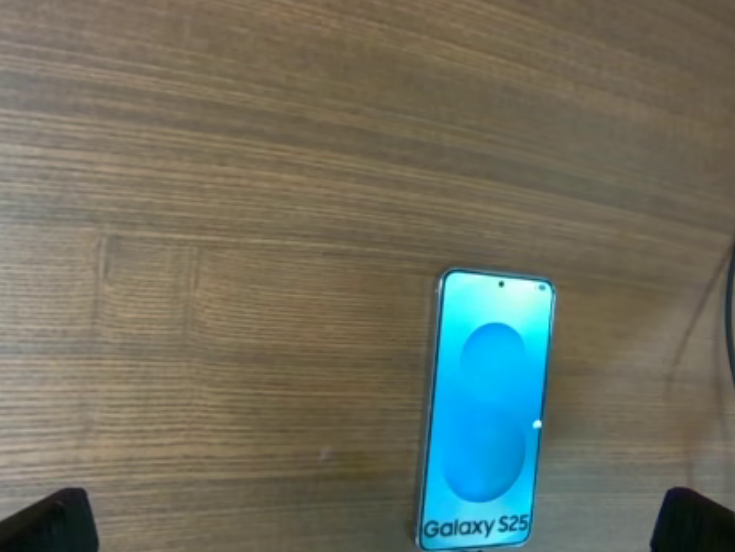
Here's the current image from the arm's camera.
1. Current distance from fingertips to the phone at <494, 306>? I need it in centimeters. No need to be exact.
22 cm
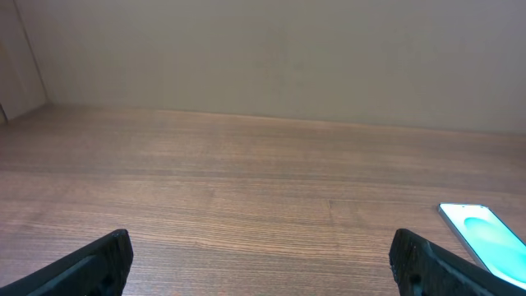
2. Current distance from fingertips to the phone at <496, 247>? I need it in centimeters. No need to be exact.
37 cm
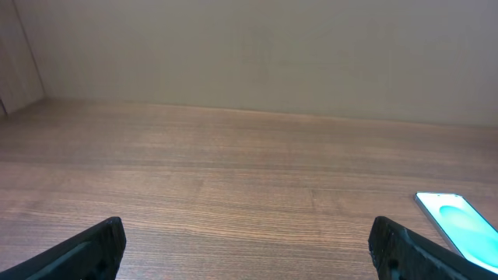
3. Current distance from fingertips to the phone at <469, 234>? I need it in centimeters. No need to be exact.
37 cm
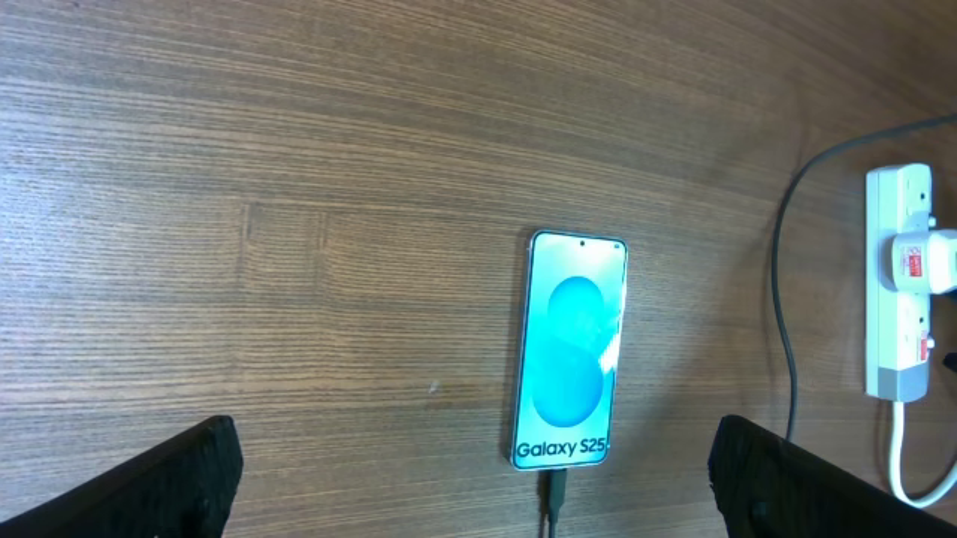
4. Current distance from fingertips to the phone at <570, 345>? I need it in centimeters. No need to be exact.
22 cm
